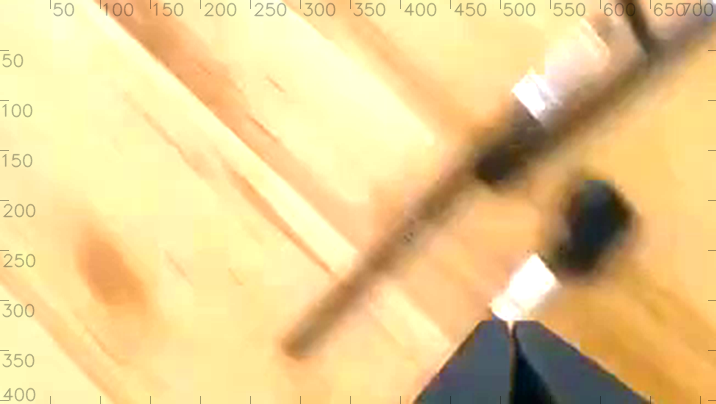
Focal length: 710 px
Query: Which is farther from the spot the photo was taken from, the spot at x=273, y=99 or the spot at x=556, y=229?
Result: The spot at x=273, y=99
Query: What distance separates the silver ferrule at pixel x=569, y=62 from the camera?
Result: About 206mm
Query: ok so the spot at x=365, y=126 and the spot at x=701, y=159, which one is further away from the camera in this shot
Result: The spot at x=365, y=126
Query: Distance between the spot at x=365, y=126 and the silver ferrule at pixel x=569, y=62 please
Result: About 65mm
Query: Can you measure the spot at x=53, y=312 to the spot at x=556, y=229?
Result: About 172mm
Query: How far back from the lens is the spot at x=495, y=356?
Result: About 88mm
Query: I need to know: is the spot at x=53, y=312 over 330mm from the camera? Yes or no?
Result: No
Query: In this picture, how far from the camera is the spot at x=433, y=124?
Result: About 219mm
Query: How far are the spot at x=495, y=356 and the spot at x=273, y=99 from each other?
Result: About 167mm
